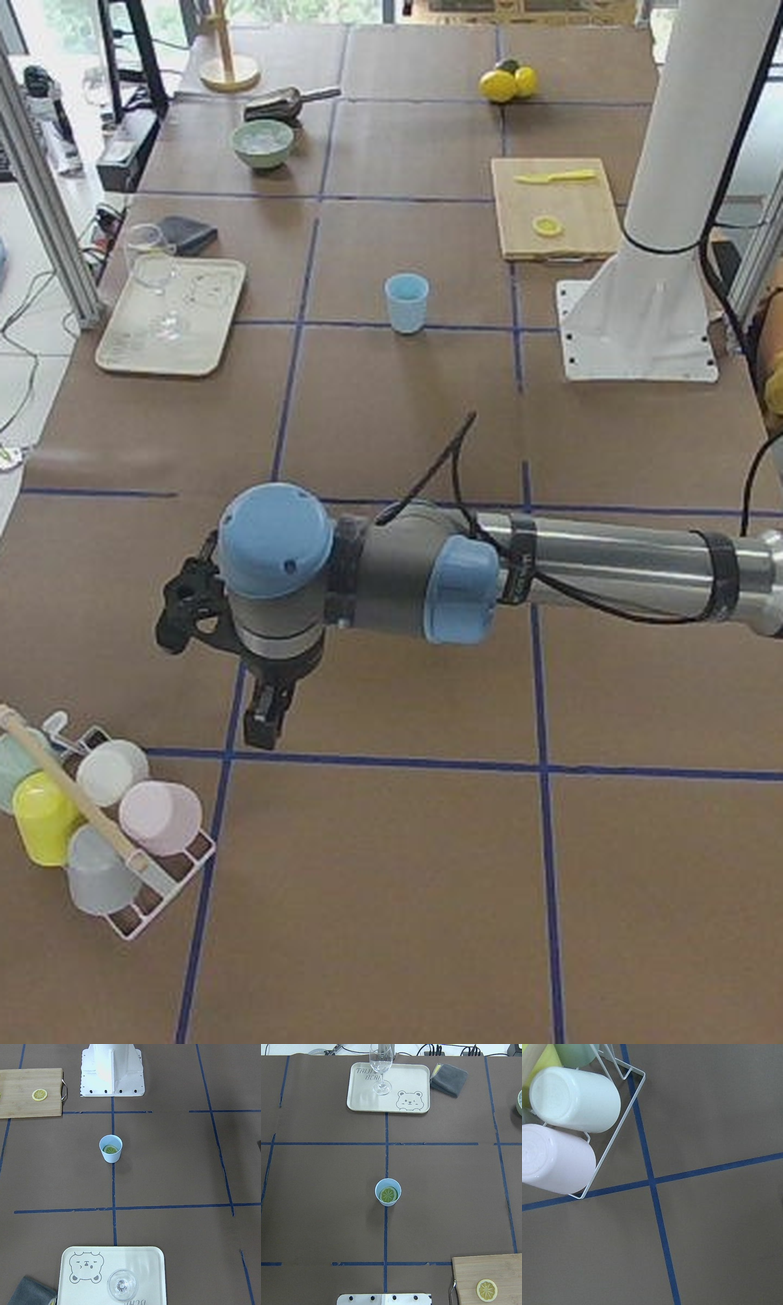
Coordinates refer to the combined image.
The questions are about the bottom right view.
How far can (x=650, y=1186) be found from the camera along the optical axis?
1.307 feet

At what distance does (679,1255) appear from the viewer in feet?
1.27

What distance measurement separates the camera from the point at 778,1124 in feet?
1.35

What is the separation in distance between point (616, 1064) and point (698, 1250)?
31.2 cm

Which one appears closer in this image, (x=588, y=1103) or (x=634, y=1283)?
(x=588, y=1103)

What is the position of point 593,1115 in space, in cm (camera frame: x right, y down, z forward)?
(-6.4, -6.3, 27.7)

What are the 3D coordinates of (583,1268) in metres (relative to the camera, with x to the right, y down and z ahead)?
(-0.104, 0.142, 0.383)

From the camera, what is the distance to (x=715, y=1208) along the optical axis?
0.39 m

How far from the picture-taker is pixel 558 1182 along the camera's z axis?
0.866ft

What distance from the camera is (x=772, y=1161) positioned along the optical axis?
1.323 ft

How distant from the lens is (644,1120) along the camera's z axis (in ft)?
1.35

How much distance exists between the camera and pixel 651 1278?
38.2cm

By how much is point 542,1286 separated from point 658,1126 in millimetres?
301

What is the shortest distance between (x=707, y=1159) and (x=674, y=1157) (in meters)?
0.05

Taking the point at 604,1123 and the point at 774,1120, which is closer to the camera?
the point at 604,1123

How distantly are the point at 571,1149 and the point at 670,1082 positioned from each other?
0.23 meters

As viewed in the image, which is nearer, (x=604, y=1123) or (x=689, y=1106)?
(x=604, y=1123)
